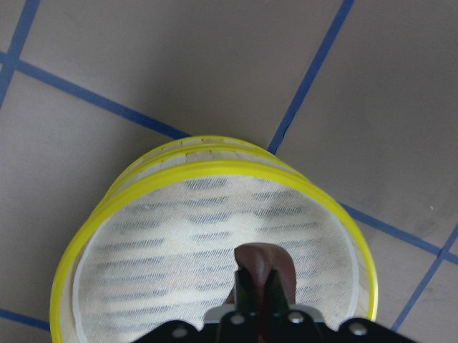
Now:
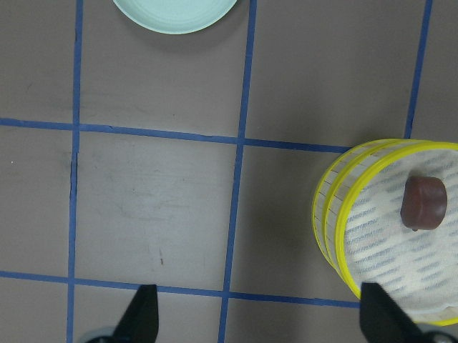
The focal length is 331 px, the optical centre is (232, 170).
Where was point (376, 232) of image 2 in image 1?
[153, 279]
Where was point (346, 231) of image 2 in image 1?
[103, 264]
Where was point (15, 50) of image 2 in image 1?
out of view
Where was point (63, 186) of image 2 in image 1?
out of view
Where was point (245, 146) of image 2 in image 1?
[15, 72]
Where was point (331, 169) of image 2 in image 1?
[144, 157]
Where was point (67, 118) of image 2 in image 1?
out of view
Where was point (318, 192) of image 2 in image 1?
[112, 185]
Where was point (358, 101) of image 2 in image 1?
[220, 69]
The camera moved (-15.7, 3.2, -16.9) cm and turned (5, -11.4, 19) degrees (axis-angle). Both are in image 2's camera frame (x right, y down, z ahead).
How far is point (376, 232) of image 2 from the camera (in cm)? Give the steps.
Match in image 1: (153, 279)
Lens distortion: small
Without the rotation = (153, 279) rotated by (-5, 11.4, -19) degrees = (263, 319)
Disparity in x = 263 − 376 = -113 px
Pixels from centre = 263 − 232 = 31 px
Depth = (focal length × move right − pixels from centre × move ahead) ÷ disparity = (331 × (-15.7) − 31 × (-16.9)) ÷ (-113) = (-5196.7 − (-523.9)) ÷ (-113) = -4672.8 ÷ (-113) = 41.4 cm
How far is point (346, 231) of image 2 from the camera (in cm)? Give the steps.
Match in image 1: (103, 264)
Lens distortion: small
Without the rotation = (103, 264) rotated by (-5, 11.4, -19) degrees = (211, 317)
Disparity in x = 211 − 346 = -135 px
Pixels from centre = 211 − 232 = -21 px
Depth = (focal length × move right − pixels from centre × move ahead) ÷ disparity = (331 × (-15.7) − (-21) × (-16.9)) ÷ (-135) = (-5196.7 − 354.9) ÷ (-135) = -5551.6 ÷ (-135) = 41.1 cm
